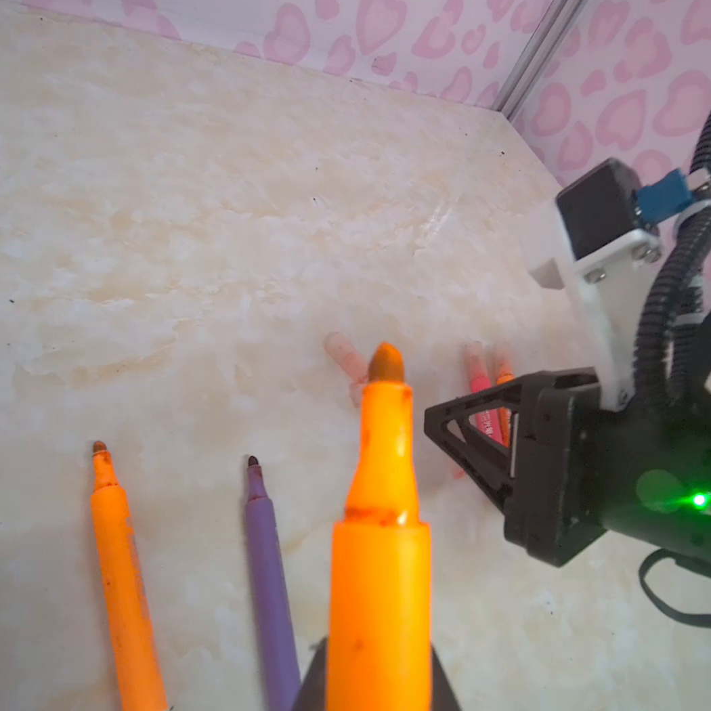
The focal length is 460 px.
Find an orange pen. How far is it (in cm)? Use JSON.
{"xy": [377, 663], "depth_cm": 6.3}
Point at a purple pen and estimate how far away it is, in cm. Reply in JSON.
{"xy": [260, 514], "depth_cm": 23.6}
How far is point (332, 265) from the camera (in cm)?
37.7
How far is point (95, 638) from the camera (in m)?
0.193
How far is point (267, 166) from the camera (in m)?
0.409
